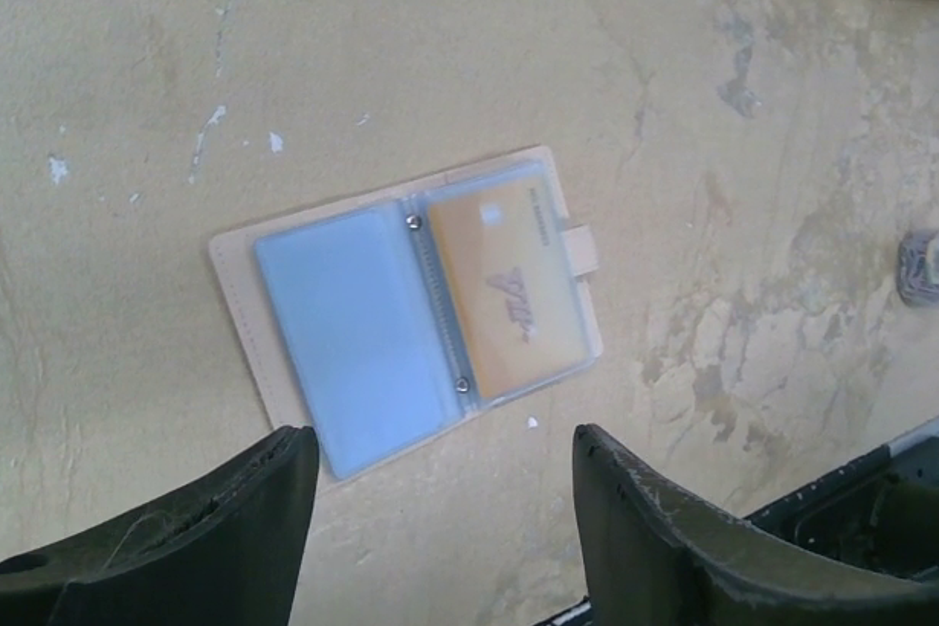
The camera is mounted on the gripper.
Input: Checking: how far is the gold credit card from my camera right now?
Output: 274 millimeters
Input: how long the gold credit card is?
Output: 86 millimeters
